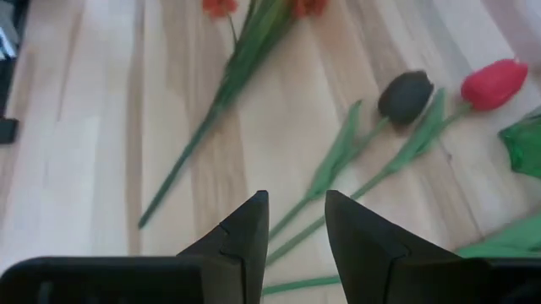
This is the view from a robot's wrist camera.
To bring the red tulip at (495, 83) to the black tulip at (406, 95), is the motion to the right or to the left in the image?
left

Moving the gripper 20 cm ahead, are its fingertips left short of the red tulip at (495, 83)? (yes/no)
No.

